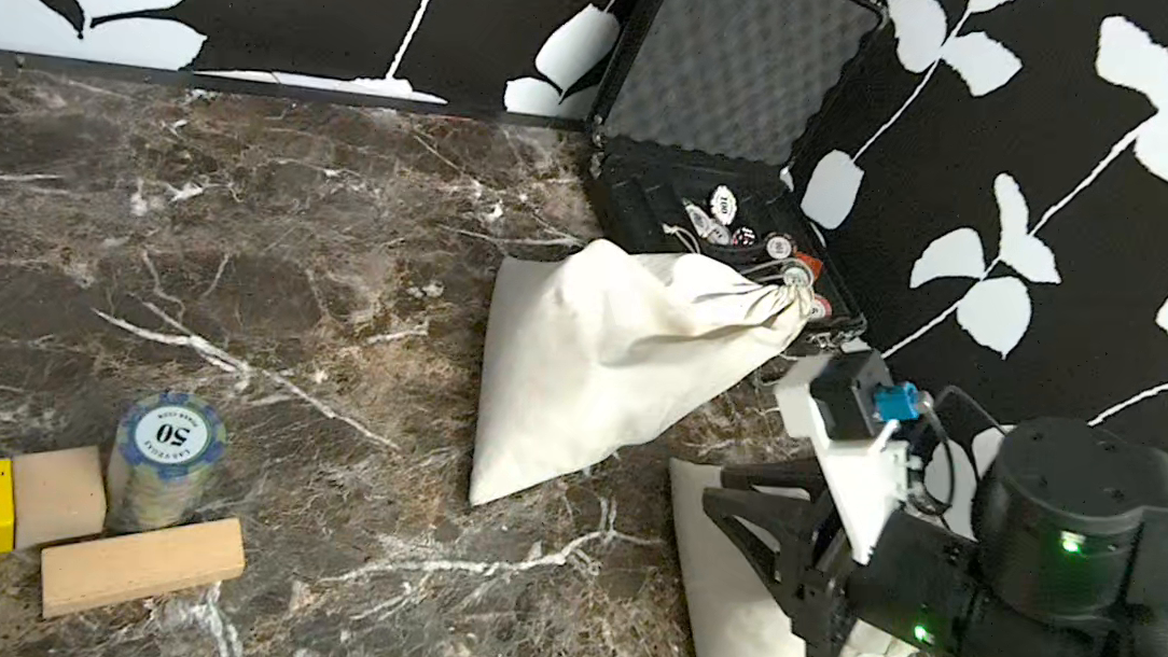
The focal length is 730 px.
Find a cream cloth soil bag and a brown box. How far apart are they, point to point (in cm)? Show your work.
Cream cloth soil bag: at (621, 339), depth ≈ 49.2 cm
Brown box: at (119, 569), depth ≈ 32.6 cm
Difference in the image plane ≈ 23.0 cm
Depth difference = 49.2 − 32.6 = 16.6 cm
Straight-line distance = √(difference in the image plane² + depth difference²) = √(23.0² + 16.6²) = 28.4 cm
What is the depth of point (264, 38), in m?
0.545
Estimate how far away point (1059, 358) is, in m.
0.752
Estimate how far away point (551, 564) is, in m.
0.469
